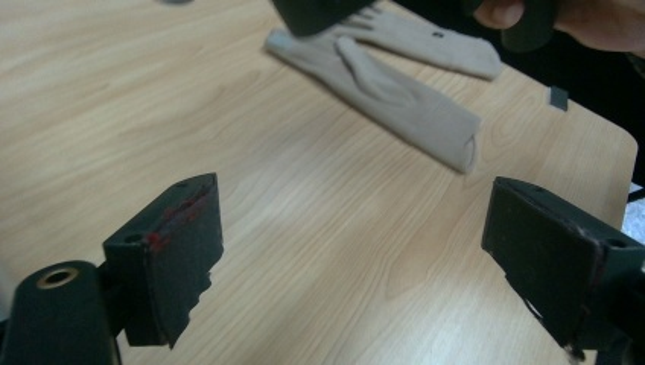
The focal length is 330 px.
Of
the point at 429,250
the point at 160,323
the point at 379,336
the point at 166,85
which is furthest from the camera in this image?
the point at 166,85

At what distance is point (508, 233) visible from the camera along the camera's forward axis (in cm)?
9.1

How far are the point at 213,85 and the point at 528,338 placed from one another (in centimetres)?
31.6

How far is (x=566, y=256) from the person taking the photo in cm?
7.2

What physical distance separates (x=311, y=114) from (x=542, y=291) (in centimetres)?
24.9

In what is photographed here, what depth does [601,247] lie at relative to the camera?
0.065 m

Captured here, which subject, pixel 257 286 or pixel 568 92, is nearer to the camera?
pixel 257 286

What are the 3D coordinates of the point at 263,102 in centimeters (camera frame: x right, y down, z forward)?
(-5.4, -7.3, 30.2)

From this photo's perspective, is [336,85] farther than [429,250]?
Yes

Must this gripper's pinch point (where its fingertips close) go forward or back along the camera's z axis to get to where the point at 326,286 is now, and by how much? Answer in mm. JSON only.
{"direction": "forward", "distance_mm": 96}

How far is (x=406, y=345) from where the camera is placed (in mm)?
197

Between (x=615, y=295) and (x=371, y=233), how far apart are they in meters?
0.176

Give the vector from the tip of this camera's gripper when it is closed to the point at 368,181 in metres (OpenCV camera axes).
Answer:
(0.028, -0.008, 0.155)

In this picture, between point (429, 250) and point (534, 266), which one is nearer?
point (534, 266)

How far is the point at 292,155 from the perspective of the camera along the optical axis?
270mm

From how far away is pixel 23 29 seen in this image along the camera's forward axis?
0.304 metres

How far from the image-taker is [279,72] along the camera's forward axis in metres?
0.333

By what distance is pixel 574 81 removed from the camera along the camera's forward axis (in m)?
0.433

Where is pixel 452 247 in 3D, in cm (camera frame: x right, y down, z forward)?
(9.6, 4.8, 24.5)

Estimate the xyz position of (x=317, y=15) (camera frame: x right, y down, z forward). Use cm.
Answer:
(-0.2, -5.6, 11.0)

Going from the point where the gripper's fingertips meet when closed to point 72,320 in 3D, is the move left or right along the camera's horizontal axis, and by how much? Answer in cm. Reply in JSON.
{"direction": "left", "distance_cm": 4.7}

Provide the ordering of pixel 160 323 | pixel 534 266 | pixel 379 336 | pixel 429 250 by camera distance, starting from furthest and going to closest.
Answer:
pixel 429 250 → pixel 379 336 → pixel 534 266 → pixel 160 323

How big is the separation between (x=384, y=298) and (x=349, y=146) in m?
0.132

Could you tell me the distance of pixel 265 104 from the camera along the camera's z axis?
11.87 inches

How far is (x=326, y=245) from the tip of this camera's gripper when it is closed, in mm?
119

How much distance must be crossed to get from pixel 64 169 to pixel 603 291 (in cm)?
28.5

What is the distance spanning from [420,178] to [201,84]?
21.4cm
